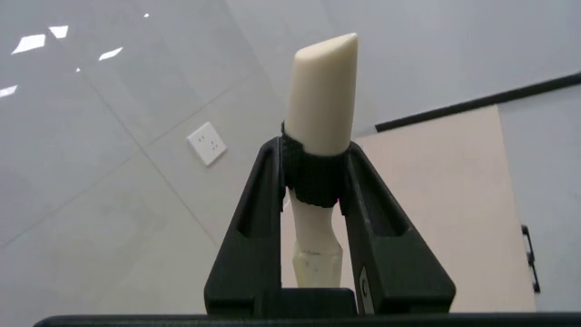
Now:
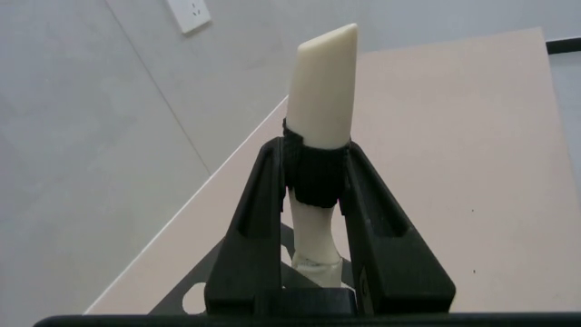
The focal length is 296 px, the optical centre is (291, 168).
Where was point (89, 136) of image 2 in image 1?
[145, 265]
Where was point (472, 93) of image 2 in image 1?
[446, 173]
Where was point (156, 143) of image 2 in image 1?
[193, 257]
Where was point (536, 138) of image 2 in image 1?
[497, 216]
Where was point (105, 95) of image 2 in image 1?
[154, 230]
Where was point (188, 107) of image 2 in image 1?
[215, 222]
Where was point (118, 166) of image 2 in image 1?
[166, 284]
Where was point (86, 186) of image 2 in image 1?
[144, 306]
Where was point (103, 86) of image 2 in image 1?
[152, 224]
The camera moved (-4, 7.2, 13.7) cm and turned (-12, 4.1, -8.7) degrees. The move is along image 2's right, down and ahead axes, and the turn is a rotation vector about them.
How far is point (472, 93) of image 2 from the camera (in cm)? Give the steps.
Match in image 1: (446, 173)
Lens distortion: small
Without the rotation = (446, 173) rotated by (12, -4.1, 8.7) degrees = (424, 133)
Shift in x = 424 - 472 = -48 px
Pixels from centre = 424 - 291 = 133 px
Depth = (focal length · move right - pixels from centre · move ahead) / shift = (296 · (-4) - 133 · 13.7) / (-48) = (-1184 - 1822.1) / (-48) = -3006.1 / (-48) = 62.6 cm
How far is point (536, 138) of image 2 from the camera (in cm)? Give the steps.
Match in image 1: (497, 216)
Lens distortion: small
Without the rotation = (497, 216) rotated by (12, -4.1, 8.7) degrees = (459, 180)
Shift in x = 459 - 536 = -77 px
Pixels from centre = 459 - 291 = 168 px
Depth = (focal length · move right - pixels from centre · move ahead) / shift = (296 · (-4) - 168 · 13.7) / (-77) = (-1184 - 2301.6) / (-77) = -3485.6 / (-77) = 45.3 cm
